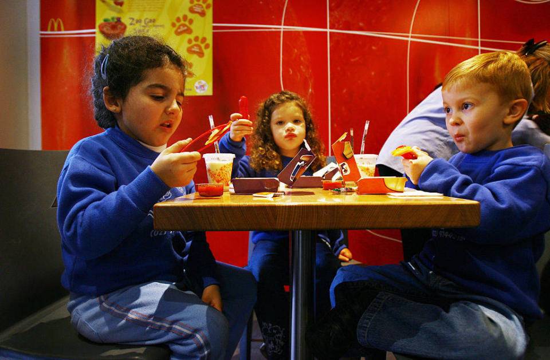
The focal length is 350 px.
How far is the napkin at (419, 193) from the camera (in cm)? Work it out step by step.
Endpoints: (386, 194), (443, 194)
Real size ≈ 15.1 cm
Size in the image = 443 - 386 = 57 px
Depth = focal length * real size / size in the image = 350 * 15.1 / 57 = 92.7 cm
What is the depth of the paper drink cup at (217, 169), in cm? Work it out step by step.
Endpoints: (224, 153), (224, 186)
Real size ≈ 11.2 cm
Size in the image = 186 - 153 = 33 px
Depth = focal length * real size / size in the image = 350 * 11.2 / 33 = 118.8 cm
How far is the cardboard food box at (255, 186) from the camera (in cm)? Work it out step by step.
Endpoints: (233, 186), (279, 185)
Real size ≈ 14.1 cm
Size in the image = sqrt((279 - 233)^2 + (186 - 185)^2) = 46 px
Depth = focal length * real size / size in the image = 350 * 14.1 / 46 = 107.3 cm
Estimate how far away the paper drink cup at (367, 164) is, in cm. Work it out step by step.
Endpoints: (365, 153), (365, 177)
Real size ≈ 8.3 cm
Size in the image = 177 - 153 = 24 px
Depth = focal length * real size / size in the image = 350 * 8.3 / 24 = 121.0 cm
